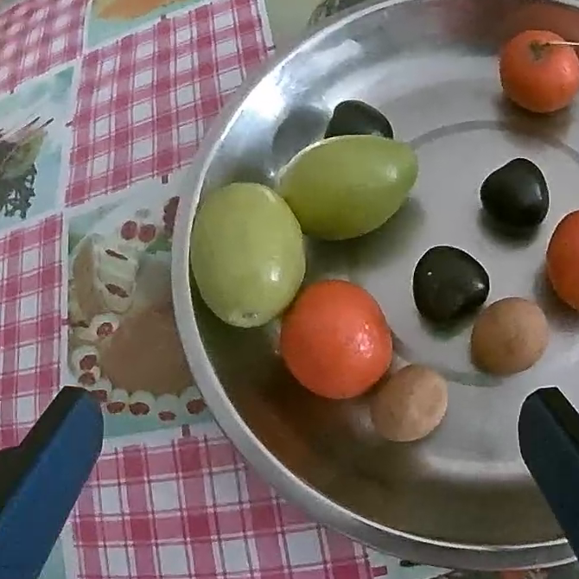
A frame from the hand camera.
**Question:** Disregarding distance from the camera, which is smaller: the small brown fruit at (508,331) or the orange fruit at (335,335)?
**Answer:** the small brown fruit

**Question:** quick one: does the small brown fruit at (508,331) move right or left to get to the orange fruit at (335,335)?
**Answer:** left

